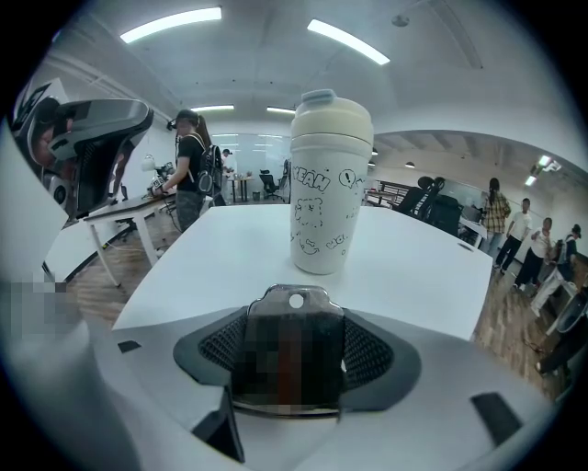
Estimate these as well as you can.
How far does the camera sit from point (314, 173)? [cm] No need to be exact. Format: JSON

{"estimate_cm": 12}

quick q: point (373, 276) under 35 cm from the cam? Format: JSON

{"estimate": true}

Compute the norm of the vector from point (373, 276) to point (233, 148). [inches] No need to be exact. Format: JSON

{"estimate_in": 216}

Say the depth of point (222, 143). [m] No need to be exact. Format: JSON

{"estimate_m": 3.91}

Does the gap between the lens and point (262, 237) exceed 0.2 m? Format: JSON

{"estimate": true}

